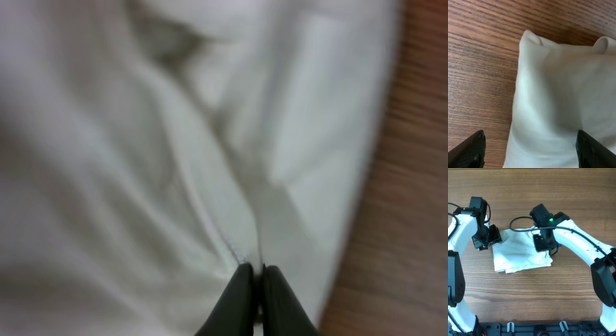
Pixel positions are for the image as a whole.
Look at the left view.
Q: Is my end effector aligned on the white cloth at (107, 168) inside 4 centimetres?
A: Nope
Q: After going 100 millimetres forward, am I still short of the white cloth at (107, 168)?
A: Nope
